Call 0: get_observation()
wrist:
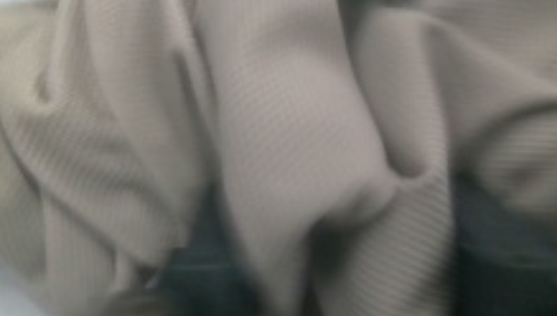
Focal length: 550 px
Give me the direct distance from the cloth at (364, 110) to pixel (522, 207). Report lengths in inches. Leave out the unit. 1.1
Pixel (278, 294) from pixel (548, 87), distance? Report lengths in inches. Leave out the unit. 1.9
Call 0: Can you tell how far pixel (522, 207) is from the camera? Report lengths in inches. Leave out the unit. 3.1
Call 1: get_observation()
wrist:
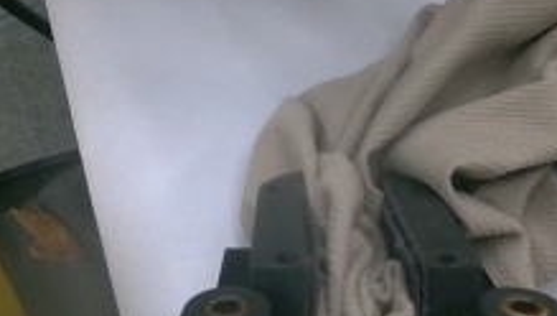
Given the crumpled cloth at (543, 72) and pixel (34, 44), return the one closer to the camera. crumpled cloth at (543, 72)
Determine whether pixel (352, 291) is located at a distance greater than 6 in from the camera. No
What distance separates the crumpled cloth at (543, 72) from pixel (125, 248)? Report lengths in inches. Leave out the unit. 3.3
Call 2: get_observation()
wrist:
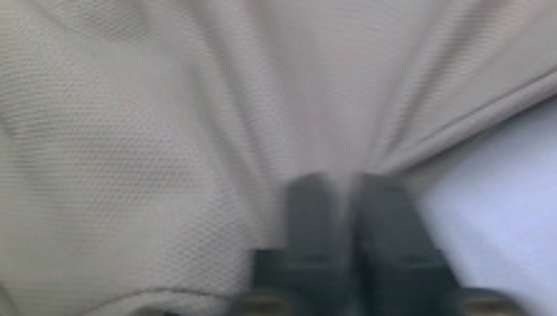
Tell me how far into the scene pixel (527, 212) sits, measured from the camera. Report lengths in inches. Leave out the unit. 4.5
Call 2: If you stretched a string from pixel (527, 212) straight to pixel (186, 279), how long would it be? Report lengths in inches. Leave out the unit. 2.9
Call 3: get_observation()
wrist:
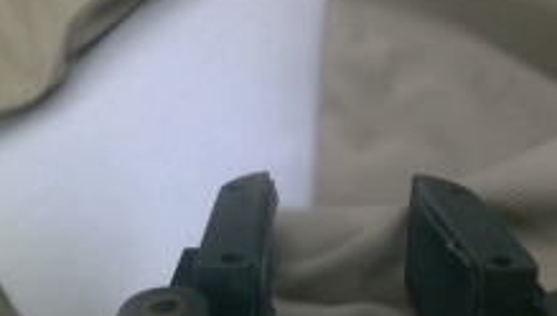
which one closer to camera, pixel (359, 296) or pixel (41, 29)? pixel (359, 296)
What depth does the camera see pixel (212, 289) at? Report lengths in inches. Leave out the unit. 2.9
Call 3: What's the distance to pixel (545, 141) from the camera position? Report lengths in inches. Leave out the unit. 5.0
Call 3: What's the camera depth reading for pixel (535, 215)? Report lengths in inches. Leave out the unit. 4.3
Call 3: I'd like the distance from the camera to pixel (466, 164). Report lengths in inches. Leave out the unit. 4.9
